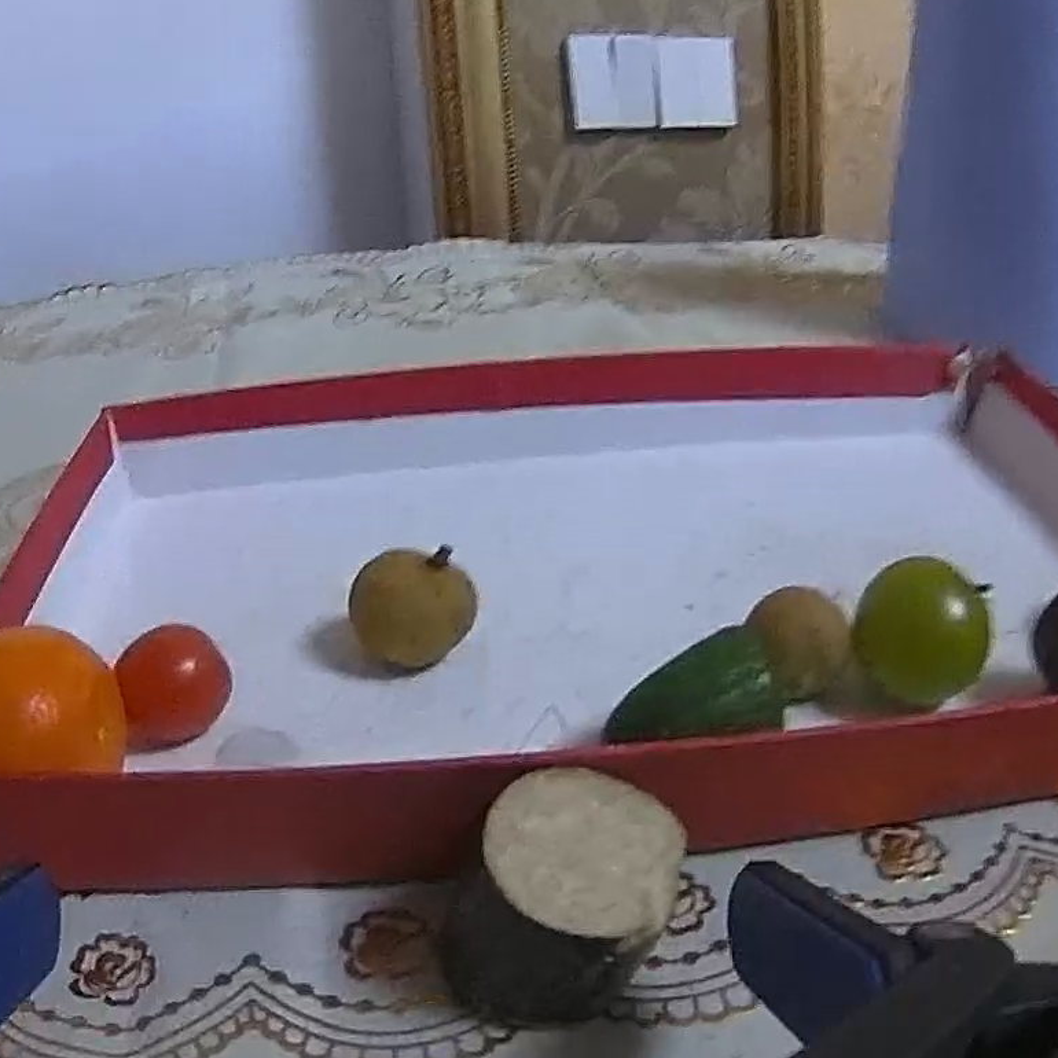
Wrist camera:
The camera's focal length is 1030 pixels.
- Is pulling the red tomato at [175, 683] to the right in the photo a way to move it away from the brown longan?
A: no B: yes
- A: no
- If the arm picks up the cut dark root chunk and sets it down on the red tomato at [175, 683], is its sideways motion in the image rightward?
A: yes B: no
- B: no
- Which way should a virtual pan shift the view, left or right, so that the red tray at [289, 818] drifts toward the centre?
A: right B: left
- B: left
